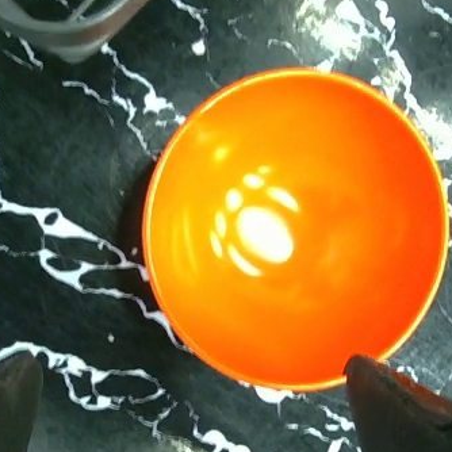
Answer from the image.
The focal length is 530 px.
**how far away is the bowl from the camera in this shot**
21.7 centimeters

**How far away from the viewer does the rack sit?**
21.6 centimeters

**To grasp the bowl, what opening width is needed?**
11.3 centimeters

